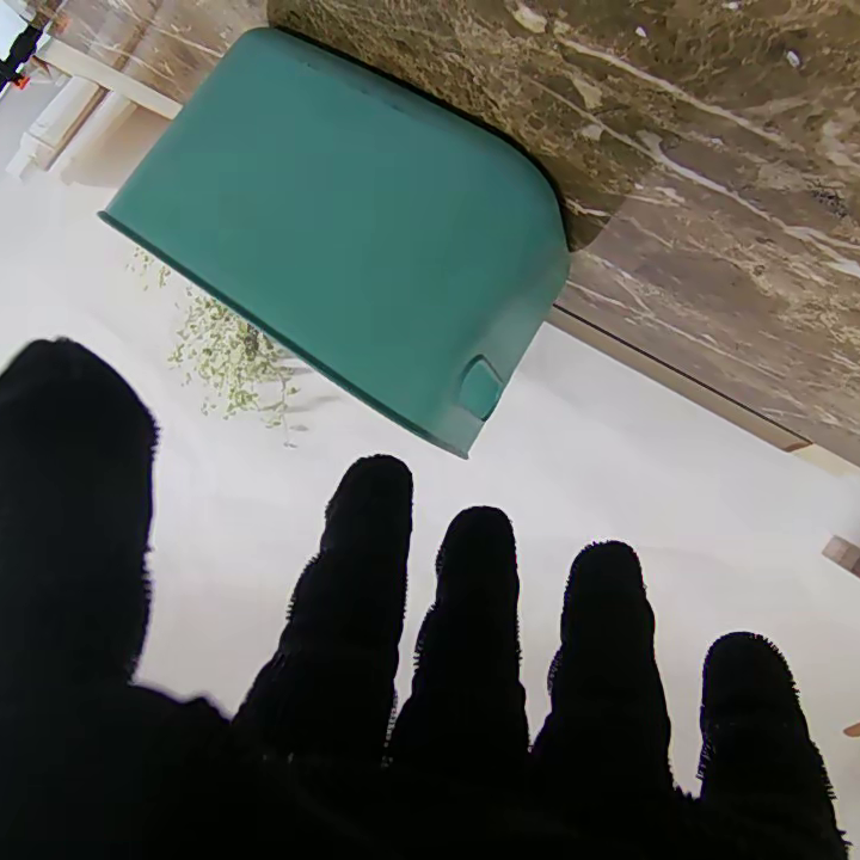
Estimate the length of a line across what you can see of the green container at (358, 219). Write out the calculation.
Actual size ≈ 14.5 cm
Opposite edges: (279, 342), (440, 106)
Size in the image = sqrt((440 - 279)^2 + (342 - 106)^2) = 286 px
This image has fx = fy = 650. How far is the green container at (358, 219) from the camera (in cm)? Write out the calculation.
Depth = focal length * actual size / size in the image = 650 * 14.5 / 286 = 33.0 cm
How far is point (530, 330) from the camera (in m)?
0.410
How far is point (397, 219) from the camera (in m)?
0.326
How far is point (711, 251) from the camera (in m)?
0.306
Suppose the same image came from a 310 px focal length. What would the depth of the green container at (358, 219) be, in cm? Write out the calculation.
Depth = focal length * actual size / size in the image = 310 * 14.5 / 286 = 15.7 cm
